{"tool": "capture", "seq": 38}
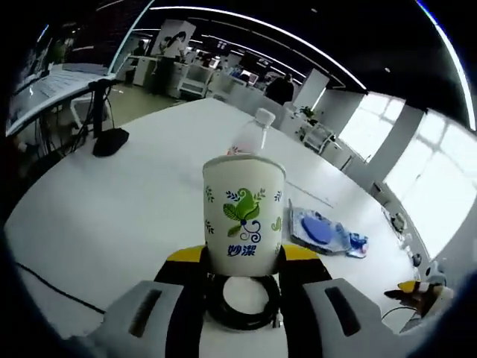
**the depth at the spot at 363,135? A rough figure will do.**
~2908 millimetres

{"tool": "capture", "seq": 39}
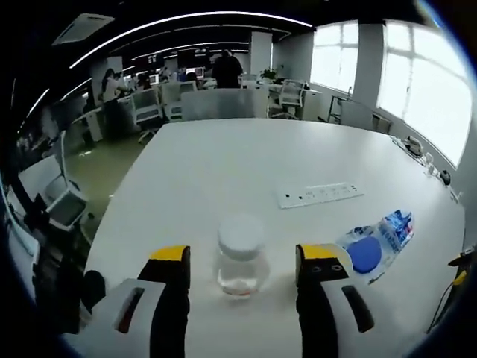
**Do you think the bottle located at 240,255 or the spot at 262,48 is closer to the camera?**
the bottle located at 240,255

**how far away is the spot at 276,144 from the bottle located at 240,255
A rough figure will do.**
~531 millimetres

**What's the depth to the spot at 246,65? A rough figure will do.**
~4618 millimetres

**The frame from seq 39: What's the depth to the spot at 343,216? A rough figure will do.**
~313 millimetres

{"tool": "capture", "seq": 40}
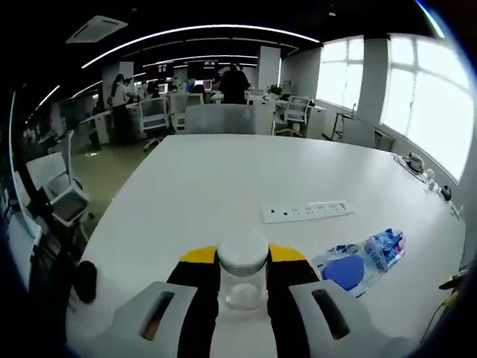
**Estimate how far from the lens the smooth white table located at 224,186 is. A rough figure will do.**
~456 millimetres

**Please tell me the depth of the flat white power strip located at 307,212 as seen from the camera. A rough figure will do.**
~383 millimetres

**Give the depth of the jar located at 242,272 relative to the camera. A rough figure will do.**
~84 millimetres

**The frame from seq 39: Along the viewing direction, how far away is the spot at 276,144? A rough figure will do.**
~576 millimetres

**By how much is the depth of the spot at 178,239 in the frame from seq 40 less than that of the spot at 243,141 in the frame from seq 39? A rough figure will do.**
290 millimetres

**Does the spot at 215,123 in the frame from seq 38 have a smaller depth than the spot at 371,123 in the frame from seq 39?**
yes

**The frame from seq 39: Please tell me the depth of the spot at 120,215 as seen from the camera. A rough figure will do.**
~287 millimetres

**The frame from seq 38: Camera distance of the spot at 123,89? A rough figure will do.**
~2309 millimetres

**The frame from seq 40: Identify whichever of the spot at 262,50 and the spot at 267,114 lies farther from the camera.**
the spot at 262,50

